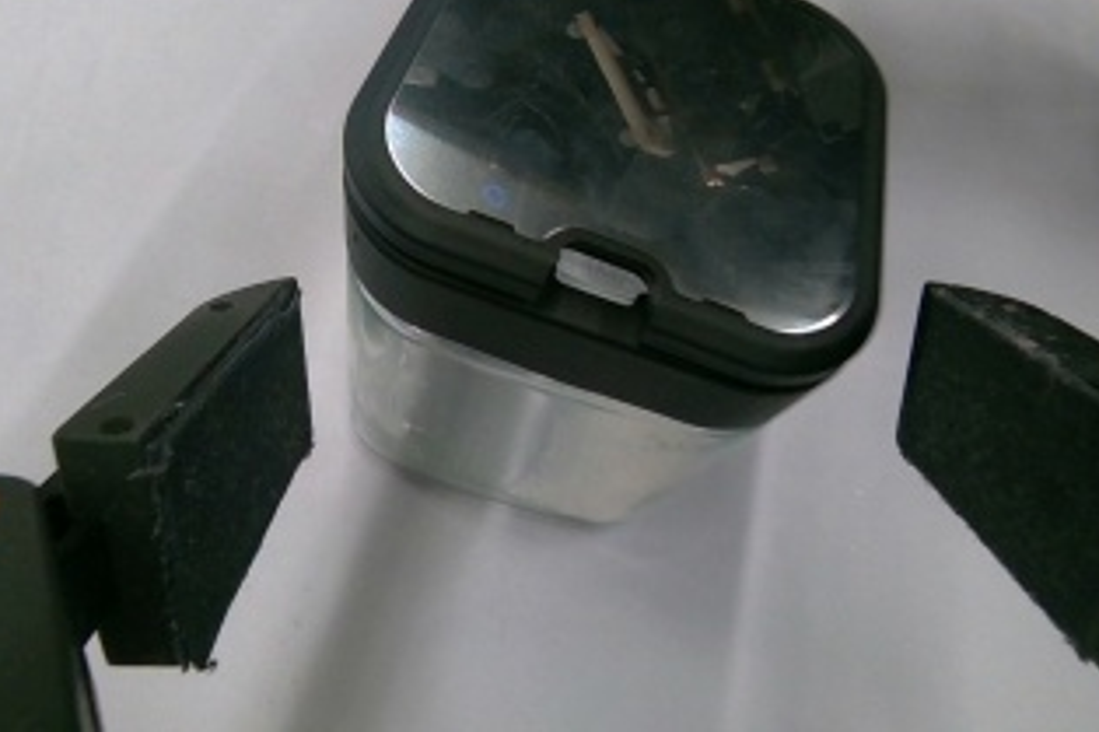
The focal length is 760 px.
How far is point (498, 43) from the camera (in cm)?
11.0
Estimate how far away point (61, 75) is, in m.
0.193
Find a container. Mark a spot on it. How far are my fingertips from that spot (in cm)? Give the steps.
Where the fingertips would meet: pixel (596, 325), depth ≈ 11.2 cm
Container: pixel (614, 134), depth ≈ 10.5 cm
Forward = object depth - fingertip depth = 10.5 - 11.2 = -0.7 cm
Right of the fingertips ≈ 0.2 cm
Down from the fingertips ≈ -2.7 cm
Total distance = √(forward² + right² + down²) = √((-0.7)² + 0.2² + (-2.7)²) = 2.8 cm
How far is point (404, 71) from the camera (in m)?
0.104
